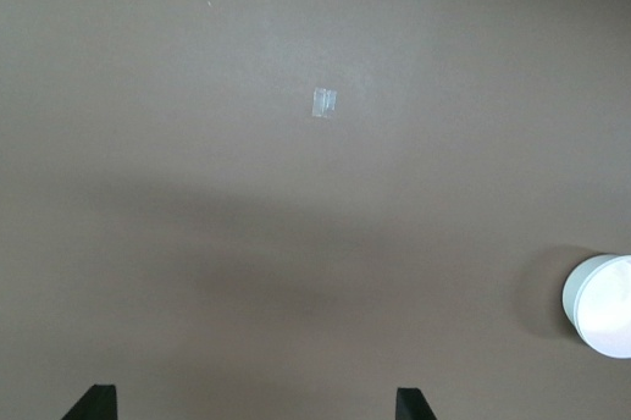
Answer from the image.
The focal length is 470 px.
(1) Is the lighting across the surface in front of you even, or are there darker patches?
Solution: Uneven, with soft darker patches
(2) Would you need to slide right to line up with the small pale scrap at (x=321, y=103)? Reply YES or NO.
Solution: YES.
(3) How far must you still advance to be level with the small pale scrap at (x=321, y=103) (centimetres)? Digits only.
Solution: 38.1
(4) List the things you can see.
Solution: Brownish-grey surface, white round container, small clear tape-like piece, two dark gripper tips
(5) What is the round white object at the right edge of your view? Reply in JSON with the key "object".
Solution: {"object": "white cup or tub"}
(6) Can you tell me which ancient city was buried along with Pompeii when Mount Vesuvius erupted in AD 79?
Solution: Herculaneum was also buried by the eruption of Mount Vesuvius in AD 79.
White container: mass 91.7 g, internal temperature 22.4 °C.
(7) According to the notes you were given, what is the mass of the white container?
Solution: 91.7 g
